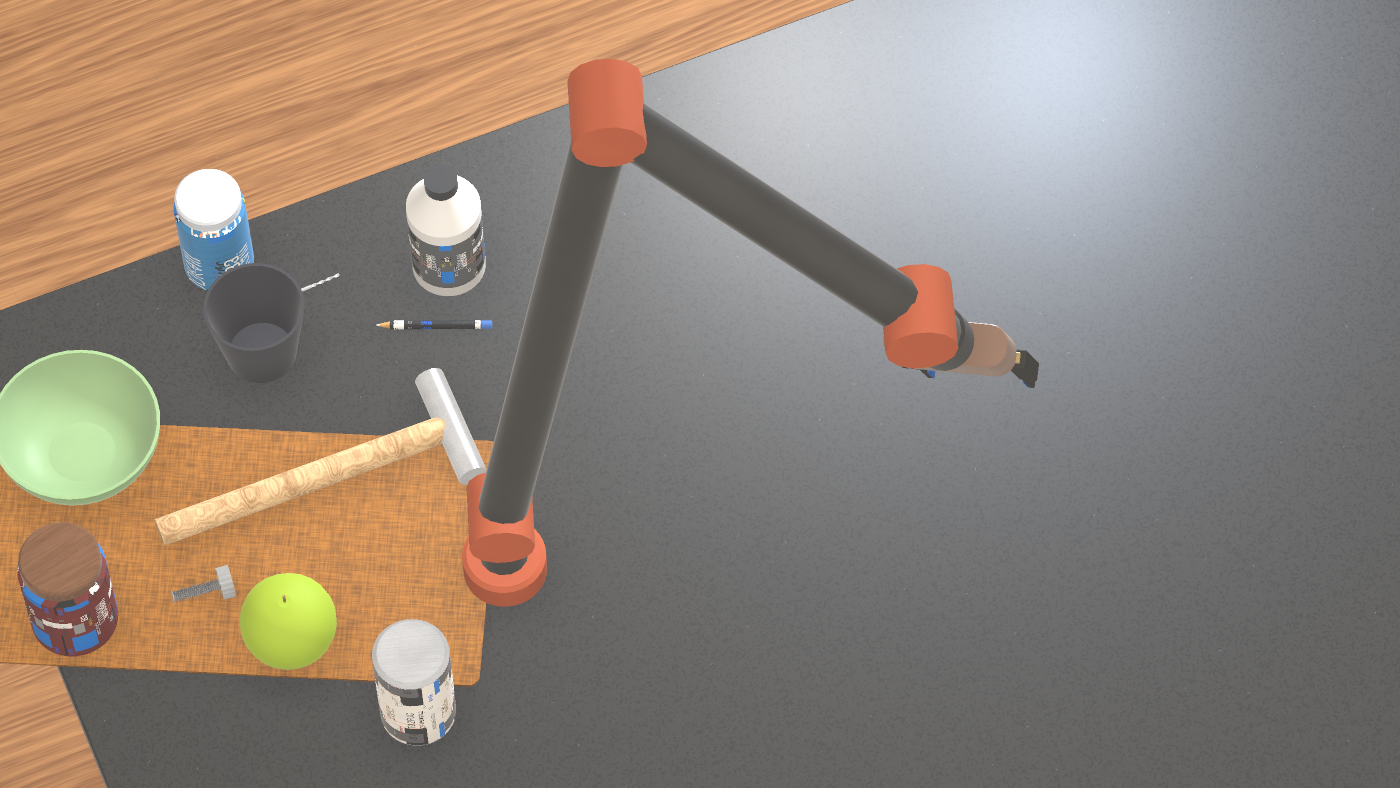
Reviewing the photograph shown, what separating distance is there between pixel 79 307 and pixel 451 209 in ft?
1.209

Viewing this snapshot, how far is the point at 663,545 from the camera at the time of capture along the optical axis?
173.60 inches

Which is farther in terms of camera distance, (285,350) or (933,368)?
(285,350)

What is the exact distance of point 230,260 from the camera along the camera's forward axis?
14.732 feet

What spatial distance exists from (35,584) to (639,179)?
2.339ft

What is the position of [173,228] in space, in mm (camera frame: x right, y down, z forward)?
(-562, -177, 5298)

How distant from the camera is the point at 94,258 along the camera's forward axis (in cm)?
528.0

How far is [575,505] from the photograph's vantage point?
4.429 m

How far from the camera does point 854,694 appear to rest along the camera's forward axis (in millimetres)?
4338

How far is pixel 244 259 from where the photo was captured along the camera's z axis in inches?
177.51

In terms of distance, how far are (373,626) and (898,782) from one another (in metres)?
0.483

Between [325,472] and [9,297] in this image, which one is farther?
[9,297]

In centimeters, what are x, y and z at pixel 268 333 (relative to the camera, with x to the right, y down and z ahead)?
(-39.2, -5.5, 451.2)

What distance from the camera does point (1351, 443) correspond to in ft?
14.616

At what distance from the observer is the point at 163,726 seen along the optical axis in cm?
432.7

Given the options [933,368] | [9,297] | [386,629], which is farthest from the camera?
[9,297]

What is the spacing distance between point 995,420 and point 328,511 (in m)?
0.604
